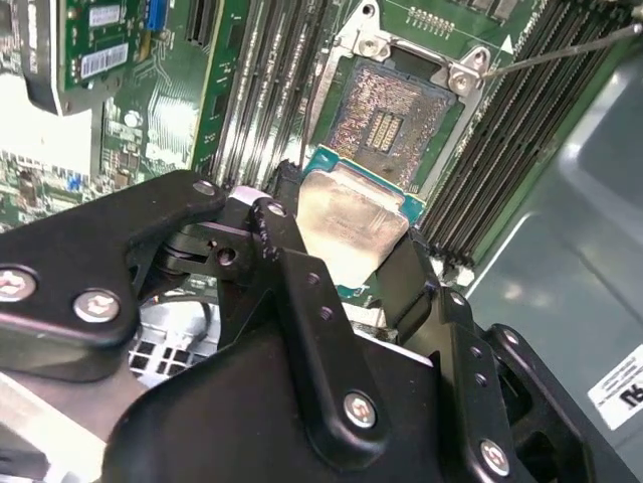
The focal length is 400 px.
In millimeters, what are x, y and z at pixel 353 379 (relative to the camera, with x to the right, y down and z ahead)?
(6, 23, 66)

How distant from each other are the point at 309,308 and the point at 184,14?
0.524ft

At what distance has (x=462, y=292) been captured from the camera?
258 mm

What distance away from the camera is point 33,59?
0.395ft

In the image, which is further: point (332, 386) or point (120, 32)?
point (120, 32)

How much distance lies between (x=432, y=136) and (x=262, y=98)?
0.086m

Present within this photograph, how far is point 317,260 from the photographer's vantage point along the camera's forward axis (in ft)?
0.310

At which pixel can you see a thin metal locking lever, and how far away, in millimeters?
(565, 52), 138 millimeters

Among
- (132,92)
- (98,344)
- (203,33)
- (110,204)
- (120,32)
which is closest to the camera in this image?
(98,344)

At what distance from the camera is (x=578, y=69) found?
7.25 inches

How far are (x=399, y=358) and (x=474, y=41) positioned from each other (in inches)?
6.16

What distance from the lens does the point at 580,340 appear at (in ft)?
0.544

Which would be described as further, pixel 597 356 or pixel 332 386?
pixel 597 356

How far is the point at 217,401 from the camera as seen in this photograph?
0.059 metres

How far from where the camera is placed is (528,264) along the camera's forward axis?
0.209m

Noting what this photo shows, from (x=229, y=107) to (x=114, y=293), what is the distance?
5.83 inches

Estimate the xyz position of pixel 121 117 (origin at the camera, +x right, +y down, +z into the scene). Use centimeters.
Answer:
(-10.0, -6.2, 19.9)

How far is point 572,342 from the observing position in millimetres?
169
